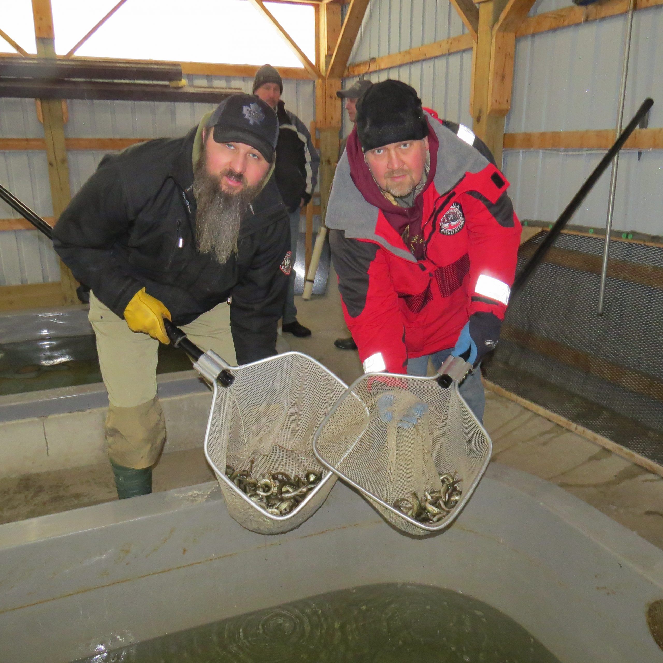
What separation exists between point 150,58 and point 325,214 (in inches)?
174

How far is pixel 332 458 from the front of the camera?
1658 millimetres

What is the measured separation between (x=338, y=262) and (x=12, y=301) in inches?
172

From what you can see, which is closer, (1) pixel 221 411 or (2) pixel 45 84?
(1) pixel 221 411

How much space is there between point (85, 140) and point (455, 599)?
16.0ft

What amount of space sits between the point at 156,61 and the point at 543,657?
450cm

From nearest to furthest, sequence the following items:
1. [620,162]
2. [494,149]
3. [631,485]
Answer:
[631,485] < [620,162] < [494,149]

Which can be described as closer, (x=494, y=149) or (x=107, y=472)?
(x=107, y=472)

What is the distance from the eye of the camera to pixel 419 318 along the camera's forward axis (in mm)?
1992

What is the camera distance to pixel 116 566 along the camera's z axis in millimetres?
1604

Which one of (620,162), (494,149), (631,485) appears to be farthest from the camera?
(494,149)

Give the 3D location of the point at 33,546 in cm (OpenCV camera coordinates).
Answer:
(-75, 54, 151)

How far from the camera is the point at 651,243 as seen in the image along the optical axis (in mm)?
2707

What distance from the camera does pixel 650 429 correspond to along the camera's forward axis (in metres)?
2.69

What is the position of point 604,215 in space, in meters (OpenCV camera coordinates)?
(1.39, -0.59, 3.03)

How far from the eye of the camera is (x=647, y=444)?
8.59 ft

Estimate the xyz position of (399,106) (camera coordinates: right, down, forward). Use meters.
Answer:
(0.18, -0.58, 1.55)

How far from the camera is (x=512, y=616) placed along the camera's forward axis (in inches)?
68.2

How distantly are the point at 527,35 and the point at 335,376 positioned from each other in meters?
2.62

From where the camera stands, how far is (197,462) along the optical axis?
8.95 ft

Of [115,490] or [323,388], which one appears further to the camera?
[115,490]

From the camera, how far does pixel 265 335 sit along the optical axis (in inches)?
80.0

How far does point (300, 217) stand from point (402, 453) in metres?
4.26
